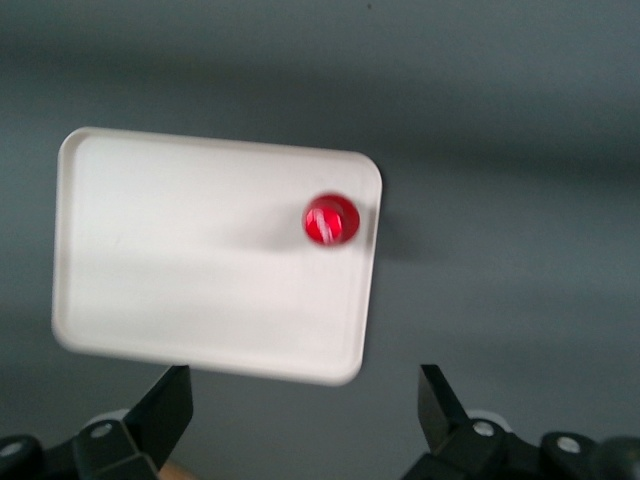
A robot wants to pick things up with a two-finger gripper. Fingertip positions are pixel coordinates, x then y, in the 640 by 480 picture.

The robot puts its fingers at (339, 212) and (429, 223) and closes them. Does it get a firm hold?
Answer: No

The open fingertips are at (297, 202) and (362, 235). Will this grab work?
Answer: Yes

